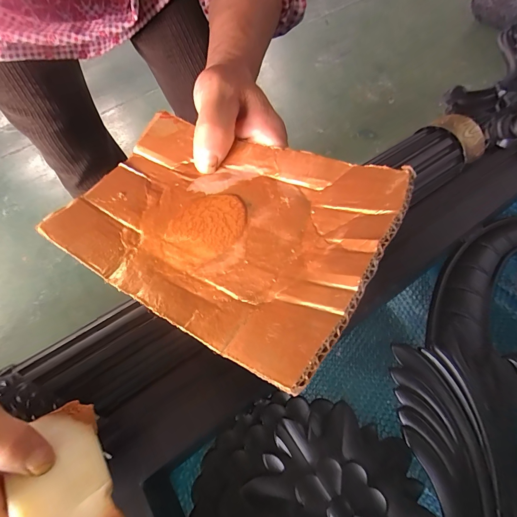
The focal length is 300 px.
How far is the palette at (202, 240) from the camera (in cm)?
15.2
